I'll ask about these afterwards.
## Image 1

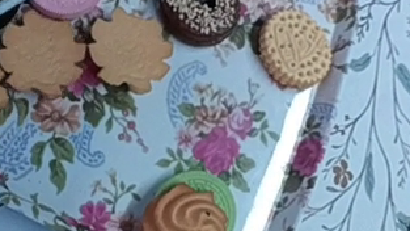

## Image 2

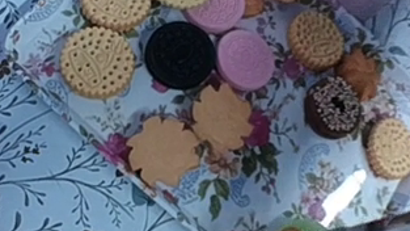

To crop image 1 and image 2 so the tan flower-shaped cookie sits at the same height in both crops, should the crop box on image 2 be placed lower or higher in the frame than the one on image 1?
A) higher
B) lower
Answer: B
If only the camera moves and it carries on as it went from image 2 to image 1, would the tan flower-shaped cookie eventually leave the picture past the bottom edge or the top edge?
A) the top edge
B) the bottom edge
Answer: A
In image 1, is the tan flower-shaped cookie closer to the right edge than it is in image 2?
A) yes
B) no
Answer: B
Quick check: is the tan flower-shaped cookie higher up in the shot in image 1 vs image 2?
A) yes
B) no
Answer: A
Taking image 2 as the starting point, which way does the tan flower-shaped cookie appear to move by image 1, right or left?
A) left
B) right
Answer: A
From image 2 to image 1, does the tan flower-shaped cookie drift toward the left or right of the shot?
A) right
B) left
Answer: B
